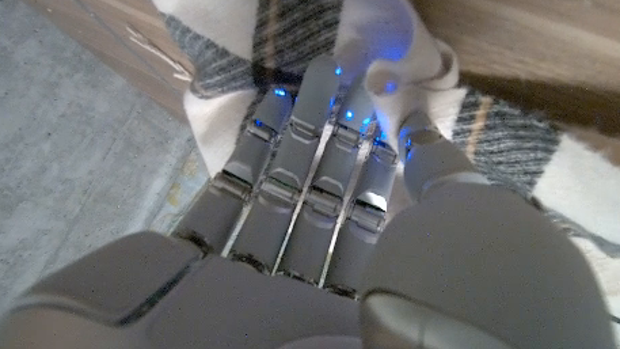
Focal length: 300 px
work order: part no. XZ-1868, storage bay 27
Prompt: Find the distance between the surface at (x=63, y=74) and the camera. (Unit: m) Digits only.
Response: 0.546

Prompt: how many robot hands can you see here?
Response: there's one robot hand.

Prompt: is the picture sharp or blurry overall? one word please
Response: blurry

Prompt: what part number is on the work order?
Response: it's XZ-1868

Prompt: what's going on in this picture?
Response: a grey robot hand with blue light spots on its fingers is reaching over a black, white and tan checked cloth, with wood-look surfaces and a grey floor around it.

Prompt: Work out which of the spot at (x=558, y=31) and the surface at (x=167, y=71) is closer to the camera.
Response: spot at (x=558, y=31)

